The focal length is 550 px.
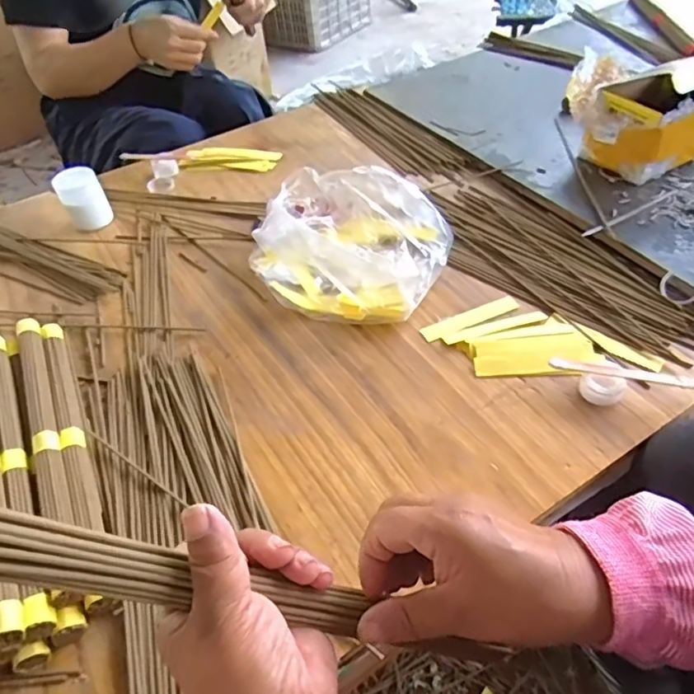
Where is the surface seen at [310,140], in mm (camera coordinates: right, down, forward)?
(-58, -328, 869)

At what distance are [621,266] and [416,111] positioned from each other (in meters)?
0.49

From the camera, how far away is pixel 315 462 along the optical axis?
1.560ft

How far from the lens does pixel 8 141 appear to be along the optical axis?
71.59 inches

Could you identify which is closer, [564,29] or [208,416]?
[208,416]

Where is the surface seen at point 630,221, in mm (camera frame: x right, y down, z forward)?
(330, -147, 638)

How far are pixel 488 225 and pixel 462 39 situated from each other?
71.69 inches

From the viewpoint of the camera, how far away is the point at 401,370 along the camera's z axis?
1.776ft

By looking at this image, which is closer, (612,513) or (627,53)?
(612,513)

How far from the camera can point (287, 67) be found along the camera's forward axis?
2.16m

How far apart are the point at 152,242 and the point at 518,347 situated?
47.1 cm

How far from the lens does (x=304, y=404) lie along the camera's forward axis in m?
0.52

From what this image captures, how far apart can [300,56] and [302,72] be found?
136 millimetres

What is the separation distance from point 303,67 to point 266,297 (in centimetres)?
184.0

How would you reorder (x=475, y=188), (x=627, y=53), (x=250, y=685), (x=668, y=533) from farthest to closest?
(x=627, y=53) → (x=475, y=188) → (x=668, y=533) → (x=250, y=685)

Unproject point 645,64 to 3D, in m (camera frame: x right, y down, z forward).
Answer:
(0.502, -0.474, 0.919)

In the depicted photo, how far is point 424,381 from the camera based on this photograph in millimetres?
530

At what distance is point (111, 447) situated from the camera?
48.4 centimetres

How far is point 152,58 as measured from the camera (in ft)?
2.93

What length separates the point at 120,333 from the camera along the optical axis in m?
0.60

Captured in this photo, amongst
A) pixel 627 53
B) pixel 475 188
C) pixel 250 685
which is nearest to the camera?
pixel 250 685

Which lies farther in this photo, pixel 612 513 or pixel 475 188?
pixel 475 188

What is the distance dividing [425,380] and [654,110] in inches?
16.93
